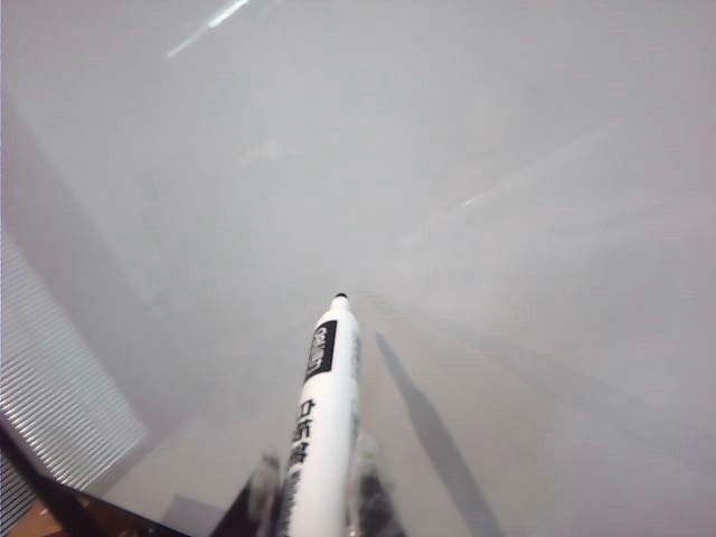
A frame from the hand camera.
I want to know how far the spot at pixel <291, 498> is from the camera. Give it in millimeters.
98
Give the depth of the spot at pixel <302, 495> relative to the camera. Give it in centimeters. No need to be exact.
10
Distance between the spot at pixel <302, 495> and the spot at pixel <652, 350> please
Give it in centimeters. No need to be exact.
11
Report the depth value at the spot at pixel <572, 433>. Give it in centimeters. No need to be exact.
18
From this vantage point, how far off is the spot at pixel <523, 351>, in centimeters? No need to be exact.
18
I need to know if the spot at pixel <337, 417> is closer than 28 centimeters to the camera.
yes
